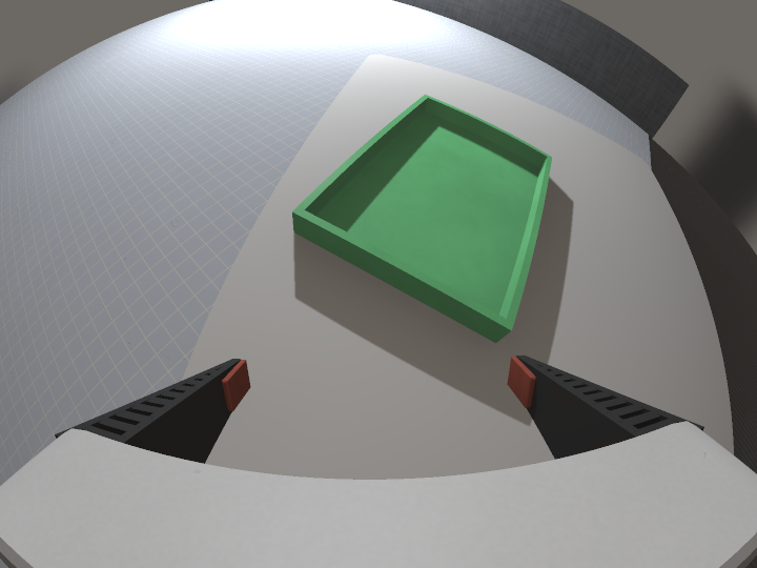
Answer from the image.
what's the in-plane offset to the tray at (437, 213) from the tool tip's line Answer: 3.9 cm right, then 6.3 cm up
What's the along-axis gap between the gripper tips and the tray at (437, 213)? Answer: roughly 10.1 cm
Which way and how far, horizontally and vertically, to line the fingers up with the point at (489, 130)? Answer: 10.1 cm right, then 14.3 cm up
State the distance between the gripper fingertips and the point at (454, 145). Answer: roughly 21.1 cm
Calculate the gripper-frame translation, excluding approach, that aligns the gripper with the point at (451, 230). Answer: 4.6 cm right, then 5.2 cm up
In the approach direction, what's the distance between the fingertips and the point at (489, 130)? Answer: roughly 17.1 cm
